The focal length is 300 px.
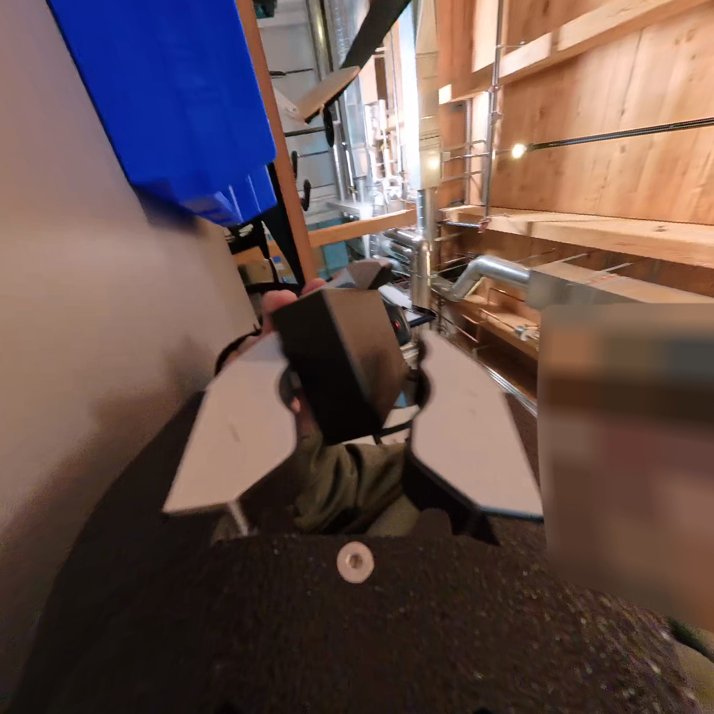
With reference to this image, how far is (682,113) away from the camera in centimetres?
189.0

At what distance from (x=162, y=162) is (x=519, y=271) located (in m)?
2.90

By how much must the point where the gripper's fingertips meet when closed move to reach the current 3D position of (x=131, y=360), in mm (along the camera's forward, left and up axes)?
(0, 107, -12)

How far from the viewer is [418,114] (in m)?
3.11

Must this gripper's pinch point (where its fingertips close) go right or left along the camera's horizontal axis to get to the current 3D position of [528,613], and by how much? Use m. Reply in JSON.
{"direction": "right", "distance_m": 0.026}

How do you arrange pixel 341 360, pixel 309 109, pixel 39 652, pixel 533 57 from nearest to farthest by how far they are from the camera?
pixel 39 652
pixel 341 360
pixel 309 109
pixel 533 57

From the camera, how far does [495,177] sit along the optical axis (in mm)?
3508

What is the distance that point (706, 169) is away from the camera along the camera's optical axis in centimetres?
186.1

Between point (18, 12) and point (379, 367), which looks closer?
point (379, 367)

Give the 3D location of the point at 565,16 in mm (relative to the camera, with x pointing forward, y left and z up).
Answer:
(2350, -1635, 2671)

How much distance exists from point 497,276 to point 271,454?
317.4 cm

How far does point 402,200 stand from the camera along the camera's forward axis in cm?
419.3

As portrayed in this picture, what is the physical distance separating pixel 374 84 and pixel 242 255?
17.140 ft

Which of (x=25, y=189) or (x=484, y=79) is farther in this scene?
(x=484, y=79)

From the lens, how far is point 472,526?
6.4 cm

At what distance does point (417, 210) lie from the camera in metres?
4.06

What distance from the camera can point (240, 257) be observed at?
47.19 inches

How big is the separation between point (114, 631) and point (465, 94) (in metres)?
4.26

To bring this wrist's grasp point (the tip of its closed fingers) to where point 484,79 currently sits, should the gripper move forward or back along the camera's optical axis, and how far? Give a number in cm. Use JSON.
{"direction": "forward", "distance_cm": 266.9}

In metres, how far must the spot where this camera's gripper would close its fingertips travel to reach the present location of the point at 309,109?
1.16

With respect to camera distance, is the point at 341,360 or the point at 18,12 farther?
the point at 18,12

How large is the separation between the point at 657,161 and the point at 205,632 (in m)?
3.24

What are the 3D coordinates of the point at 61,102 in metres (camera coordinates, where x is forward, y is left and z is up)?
(0.153, 0.151, 0.130)

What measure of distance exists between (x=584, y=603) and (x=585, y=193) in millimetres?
3513

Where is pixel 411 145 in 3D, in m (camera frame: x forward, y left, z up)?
(3.403, -0.623, 2.402)

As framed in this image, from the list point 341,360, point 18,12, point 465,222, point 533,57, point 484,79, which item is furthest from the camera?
point 465,222

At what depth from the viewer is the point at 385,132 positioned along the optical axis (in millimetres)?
4902
